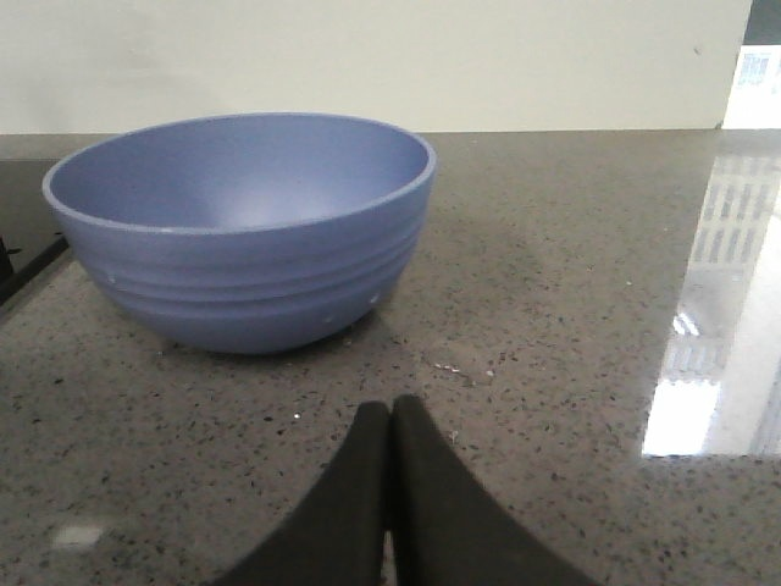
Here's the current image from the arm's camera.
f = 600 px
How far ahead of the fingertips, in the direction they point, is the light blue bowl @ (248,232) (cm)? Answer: approx. 8.1 centimetres
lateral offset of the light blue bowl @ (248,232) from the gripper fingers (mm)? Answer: left 45 millimetres
